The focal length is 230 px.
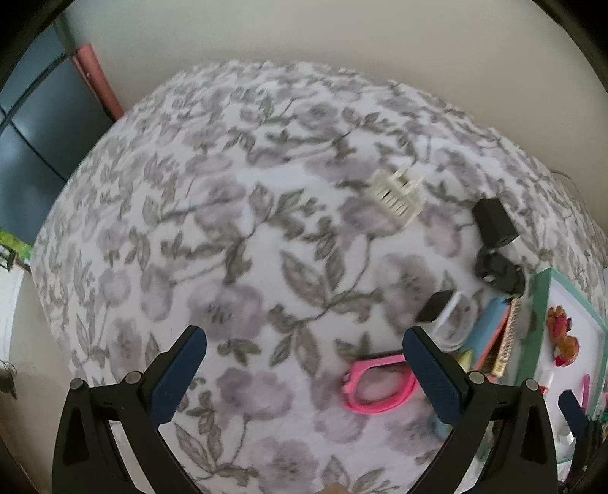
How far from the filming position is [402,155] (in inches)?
9.25

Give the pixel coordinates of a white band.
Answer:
(454, 319)

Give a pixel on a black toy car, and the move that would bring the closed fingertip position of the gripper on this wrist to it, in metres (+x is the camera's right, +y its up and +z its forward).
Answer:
[498,272], offset (0.177, 0.024, 0.026)

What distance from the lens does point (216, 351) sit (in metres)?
0.173

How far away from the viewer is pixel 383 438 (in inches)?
5.43

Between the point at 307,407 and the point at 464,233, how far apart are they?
0.719 feet

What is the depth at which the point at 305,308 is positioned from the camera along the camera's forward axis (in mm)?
182

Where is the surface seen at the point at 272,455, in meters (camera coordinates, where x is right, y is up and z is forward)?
(-0.024, -0.157, 0.138)

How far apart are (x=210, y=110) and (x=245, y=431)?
0.433 m

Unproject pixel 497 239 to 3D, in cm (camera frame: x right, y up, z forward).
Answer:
(18.9, 2.0, 16.7)

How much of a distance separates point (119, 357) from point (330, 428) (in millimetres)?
217

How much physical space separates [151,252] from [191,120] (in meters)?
0.240

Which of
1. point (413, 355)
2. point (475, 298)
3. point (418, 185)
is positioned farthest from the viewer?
point (418, 185)

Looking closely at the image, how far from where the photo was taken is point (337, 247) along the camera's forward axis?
0.653 feet

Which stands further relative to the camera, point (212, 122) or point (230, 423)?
point (212, 122)

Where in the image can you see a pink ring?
[380, 384]

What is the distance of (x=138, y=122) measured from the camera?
1.102ft

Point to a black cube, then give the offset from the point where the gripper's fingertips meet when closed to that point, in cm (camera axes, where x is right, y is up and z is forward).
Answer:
(494, 224), offset (18.9, 7.0, 3.9)

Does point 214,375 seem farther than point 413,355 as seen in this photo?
Yes

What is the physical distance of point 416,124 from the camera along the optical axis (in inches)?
10.16

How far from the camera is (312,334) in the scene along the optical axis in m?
0.175
